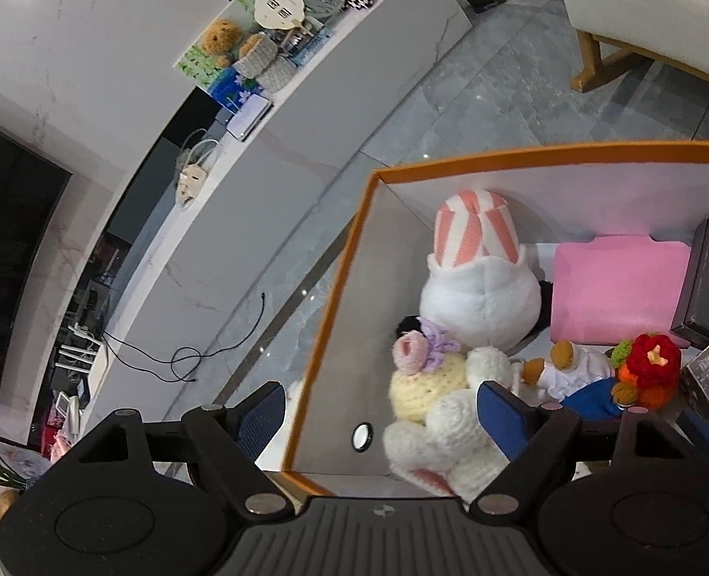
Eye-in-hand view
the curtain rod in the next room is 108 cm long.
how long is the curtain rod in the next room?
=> it's 108 cm long.
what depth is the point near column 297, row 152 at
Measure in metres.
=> 1.129 metres.
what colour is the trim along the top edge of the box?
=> it's orange-brown.
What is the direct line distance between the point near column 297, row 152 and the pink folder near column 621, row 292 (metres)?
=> 1.060 metres.
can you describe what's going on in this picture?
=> a black gripper is held over an open box with plush and crocheted toys and a flat pink item inside. the box is in a room with a shiny grey tiled floor, and a long pale marble-look counter runs along the left with a teddy bear, cables and other bits on it.
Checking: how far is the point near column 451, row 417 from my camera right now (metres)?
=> 0.189 metres.
